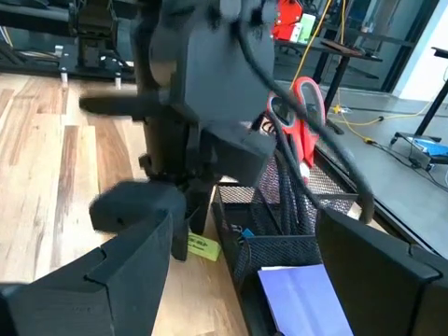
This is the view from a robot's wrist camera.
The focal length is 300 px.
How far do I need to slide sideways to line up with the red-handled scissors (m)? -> right by 0.069
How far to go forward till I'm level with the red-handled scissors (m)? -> 0.205
